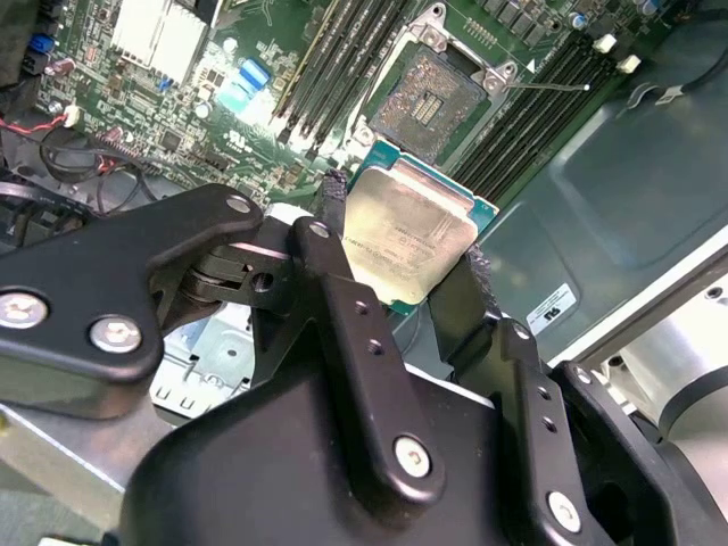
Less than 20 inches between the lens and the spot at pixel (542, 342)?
yep
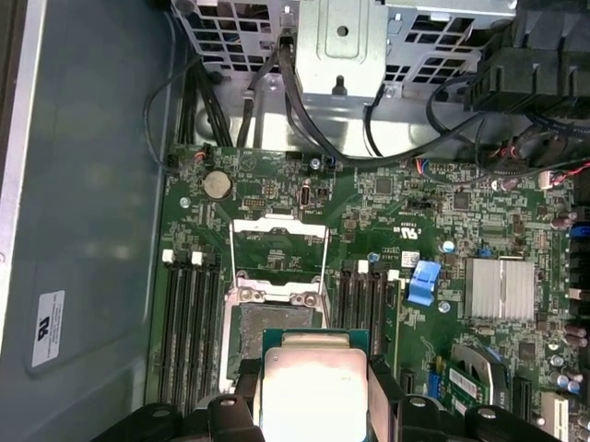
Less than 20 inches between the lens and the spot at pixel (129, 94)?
yep
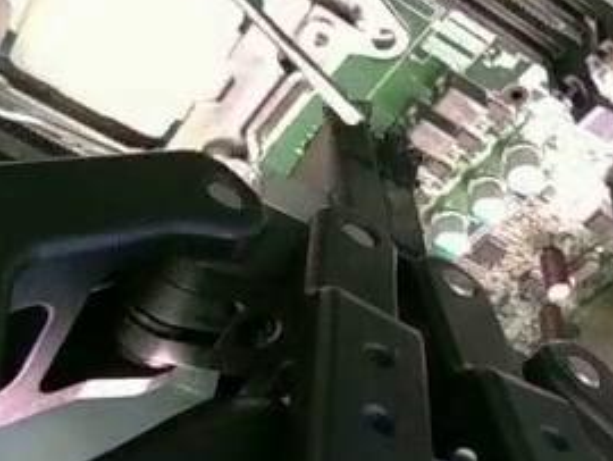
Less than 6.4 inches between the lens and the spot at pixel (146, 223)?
yep
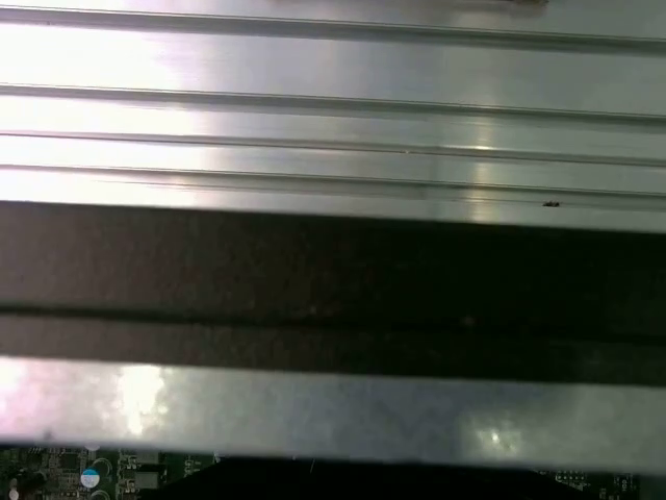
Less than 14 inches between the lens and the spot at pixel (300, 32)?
yep
